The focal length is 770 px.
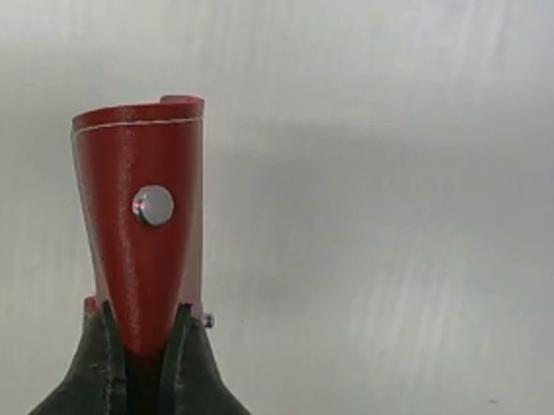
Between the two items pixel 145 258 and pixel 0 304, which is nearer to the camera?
pixel 145 258

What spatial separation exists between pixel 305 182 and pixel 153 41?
7.2cm

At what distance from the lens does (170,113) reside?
123mm

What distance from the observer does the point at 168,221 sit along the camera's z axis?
0.408 feet

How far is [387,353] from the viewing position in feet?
0.934

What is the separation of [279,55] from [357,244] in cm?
7.2

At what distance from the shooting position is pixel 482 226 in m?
0.278

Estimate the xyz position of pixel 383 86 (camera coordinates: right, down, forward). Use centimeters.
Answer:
(3.5, -4.1, 26.8)

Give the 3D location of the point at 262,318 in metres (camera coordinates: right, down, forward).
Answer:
(-0.006, 0.041, 0.280)

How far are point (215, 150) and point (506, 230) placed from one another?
0.106 m

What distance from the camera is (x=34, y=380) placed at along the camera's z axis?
0.281 meters

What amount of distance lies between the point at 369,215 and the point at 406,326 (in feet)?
0.143

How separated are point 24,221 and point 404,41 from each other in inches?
5.79

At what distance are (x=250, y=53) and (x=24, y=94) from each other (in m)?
0.080

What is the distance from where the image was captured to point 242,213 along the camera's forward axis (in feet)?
0.897

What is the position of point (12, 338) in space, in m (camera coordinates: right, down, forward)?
(-0.099, 0.049, 0.277)

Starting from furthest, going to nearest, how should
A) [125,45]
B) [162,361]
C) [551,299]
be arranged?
[551,299] → [125,45] → [162,361]

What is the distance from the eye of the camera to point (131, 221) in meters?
0.123

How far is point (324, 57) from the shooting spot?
10.46 inches

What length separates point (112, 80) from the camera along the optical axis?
0.864 feet

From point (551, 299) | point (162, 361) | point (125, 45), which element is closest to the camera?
point (162, 361)

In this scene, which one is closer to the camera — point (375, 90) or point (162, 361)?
point (162, 361)

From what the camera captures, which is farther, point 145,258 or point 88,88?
point 88,88
